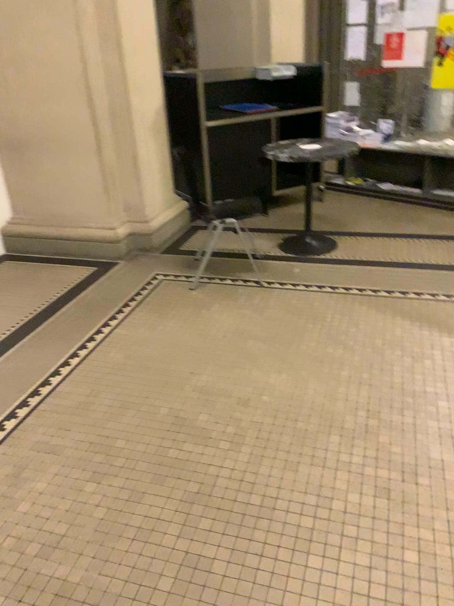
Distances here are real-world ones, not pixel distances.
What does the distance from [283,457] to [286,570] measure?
0.46m

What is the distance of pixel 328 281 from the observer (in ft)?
10.6

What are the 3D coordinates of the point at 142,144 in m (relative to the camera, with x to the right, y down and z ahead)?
(-0.62, -1.12, 3.69)

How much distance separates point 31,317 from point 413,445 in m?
2.23

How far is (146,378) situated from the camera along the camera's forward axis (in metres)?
2.36

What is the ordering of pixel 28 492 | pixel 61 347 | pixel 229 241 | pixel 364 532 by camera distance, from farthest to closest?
pixel 229 241
pixel 61 347
pixel 28 492
pixel 364 532

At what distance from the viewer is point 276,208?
4.73 metres

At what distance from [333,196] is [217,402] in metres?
3.33

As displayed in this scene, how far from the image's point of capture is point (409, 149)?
4.68 meters

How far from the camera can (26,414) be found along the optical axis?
215cm

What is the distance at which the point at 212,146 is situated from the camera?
4012mm

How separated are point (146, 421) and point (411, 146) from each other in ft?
12.5

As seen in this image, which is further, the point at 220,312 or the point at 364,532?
the point at 220,312

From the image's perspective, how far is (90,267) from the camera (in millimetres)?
3676

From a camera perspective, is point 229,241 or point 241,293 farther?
point 229,241

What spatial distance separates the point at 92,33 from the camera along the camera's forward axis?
129 inches

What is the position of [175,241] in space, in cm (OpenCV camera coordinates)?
(-41, -44, 405)

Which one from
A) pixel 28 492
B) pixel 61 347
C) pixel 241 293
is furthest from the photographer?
pixel 241 293

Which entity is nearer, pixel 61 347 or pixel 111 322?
pixel 61 347

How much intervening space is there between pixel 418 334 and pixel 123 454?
159 centimetres

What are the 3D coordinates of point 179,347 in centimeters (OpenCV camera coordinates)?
(-24, 27, 260)

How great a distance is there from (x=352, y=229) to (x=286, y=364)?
2.02 m

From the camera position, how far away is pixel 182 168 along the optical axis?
15.5 feet
